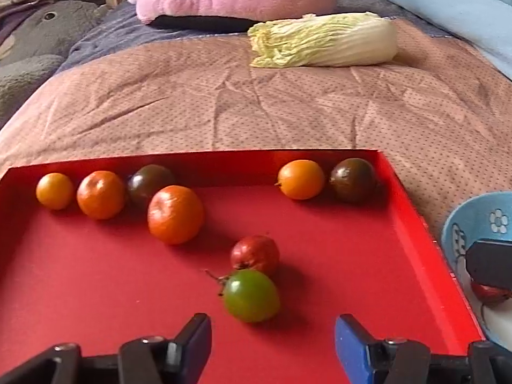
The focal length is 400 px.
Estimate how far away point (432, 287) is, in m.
0.250
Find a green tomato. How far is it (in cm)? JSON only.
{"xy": [250, 296], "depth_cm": 22.1}
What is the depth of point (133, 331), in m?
0.227
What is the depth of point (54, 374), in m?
0.079
